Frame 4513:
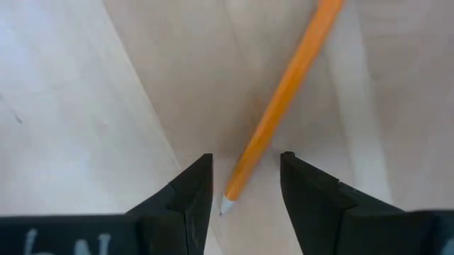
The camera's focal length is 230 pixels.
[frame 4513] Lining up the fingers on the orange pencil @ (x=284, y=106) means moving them 1.5 centimeters to the right and 2.8 centimeters up.
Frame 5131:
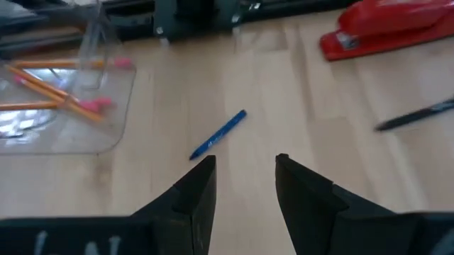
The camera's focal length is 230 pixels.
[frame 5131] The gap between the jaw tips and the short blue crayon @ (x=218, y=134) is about 17.0 centimeters.
